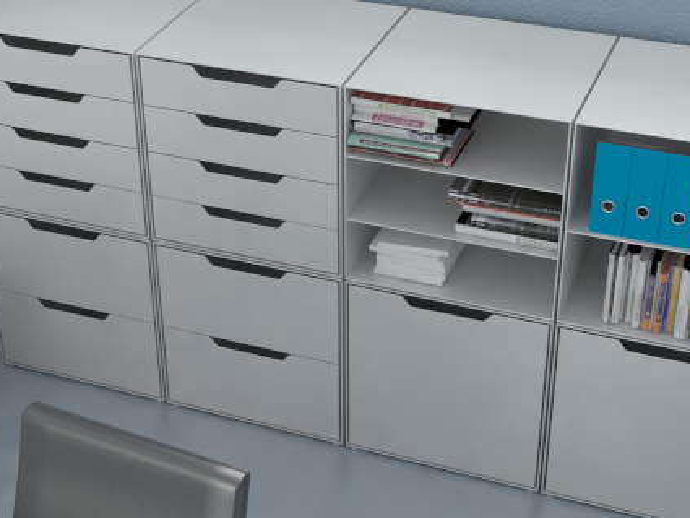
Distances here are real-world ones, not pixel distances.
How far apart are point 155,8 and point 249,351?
1.15 metres

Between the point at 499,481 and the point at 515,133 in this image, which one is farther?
the point at 499,481

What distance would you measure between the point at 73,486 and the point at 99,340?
156 cm

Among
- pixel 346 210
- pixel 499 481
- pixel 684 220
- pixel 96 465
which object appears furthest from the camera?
pixel 499 481

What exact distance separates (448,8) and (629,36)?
495mm

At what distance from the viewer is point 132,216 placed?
4.00 metres

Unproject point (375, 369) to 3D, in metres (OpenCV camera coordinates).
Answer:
(0.08, 0.30, 3.97)

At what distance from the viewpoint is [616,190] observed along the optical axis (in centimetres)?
344

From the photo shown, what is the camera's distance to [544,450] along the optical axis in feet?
12.8

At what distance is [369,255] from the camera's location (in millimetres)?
3937

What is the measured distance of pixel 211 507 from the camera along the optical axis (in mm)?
2638

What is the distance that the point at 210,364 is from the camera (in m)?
4.19

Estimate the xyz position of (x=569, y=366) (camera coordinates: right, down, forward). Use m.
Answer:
(0.58, 0.28, 3.73)

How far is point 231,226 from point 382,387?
24.1 inches

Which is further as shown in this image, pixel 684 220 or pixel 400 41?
pixel 400 41

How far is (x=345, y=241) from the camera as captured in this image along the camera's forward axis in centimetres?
378

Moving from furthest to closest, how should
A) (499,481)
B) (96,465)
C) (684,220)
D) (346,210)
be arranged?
1. (499,481)
2. (346,210)
3. (684,220)
4. (96,465)

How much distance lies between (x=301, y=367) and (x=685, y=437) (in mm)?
1070

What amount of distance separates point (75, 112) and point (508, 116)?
1.17m

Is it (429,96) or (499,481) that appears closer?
(429,96)

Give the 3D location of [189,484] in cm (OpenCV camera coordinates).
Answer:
(-29, 42, 265)

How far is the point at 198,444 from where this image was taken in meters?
4.17

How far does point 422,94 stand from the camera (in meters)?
3.50
